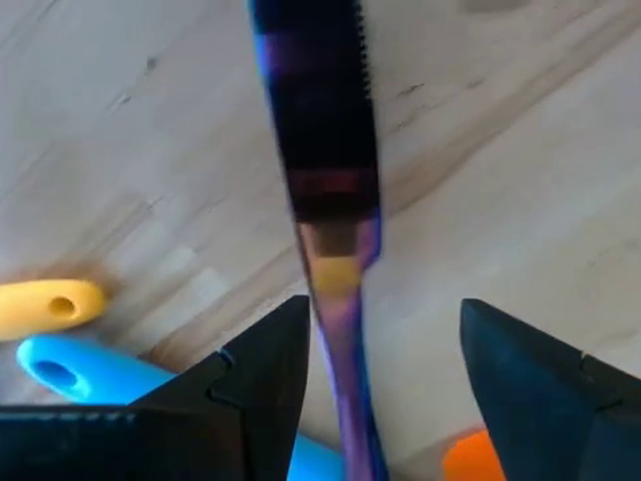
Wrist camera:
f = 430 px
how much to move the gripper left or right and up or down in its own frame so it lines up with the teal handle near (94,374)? Left: 8.2 centimeters and down: 2.3 centimeters.
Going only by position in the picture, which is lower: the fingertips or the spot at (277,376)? The spot at (277,376).
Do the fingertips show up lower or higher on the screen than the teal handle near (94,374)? Higher.
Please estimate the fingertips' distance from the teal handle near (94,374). About 8.6 centimeters.
